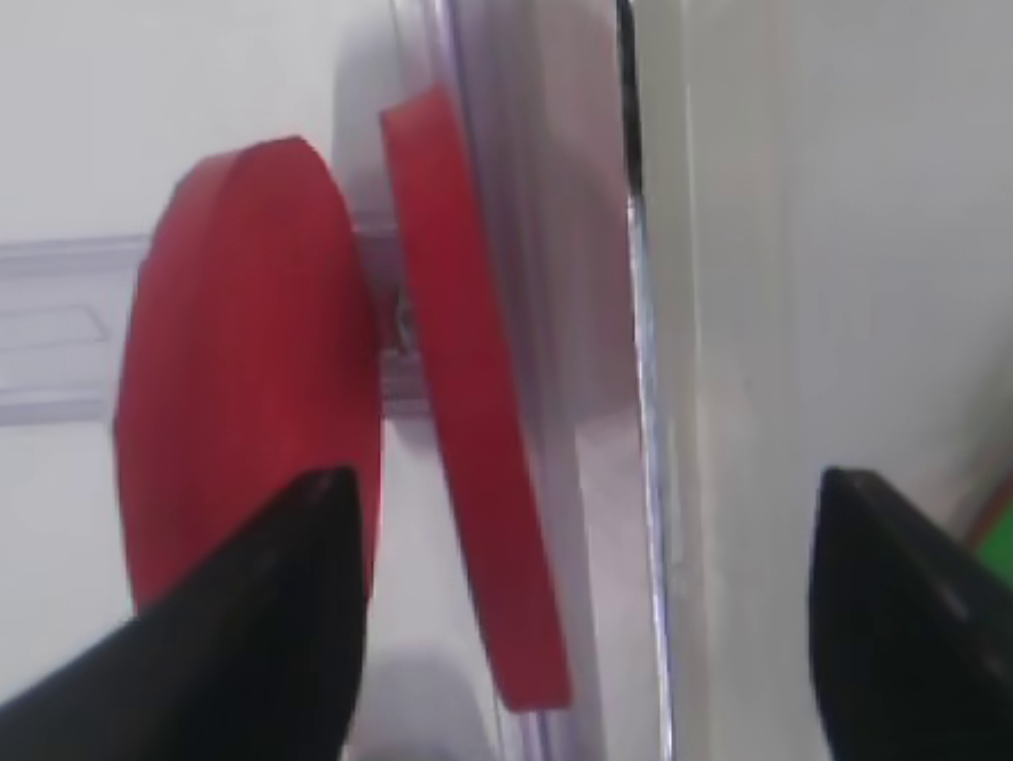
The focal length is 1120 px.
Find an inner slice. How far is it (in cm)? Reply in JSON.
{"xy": [477, 420], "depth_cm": 11.2}
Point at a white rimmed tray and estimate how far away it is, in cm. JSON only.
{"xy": [810, 99], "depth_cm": 18.1}
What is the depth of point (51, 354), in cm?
20.3
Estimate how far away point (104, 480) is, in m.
0.213
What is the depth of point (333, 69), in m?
0.181
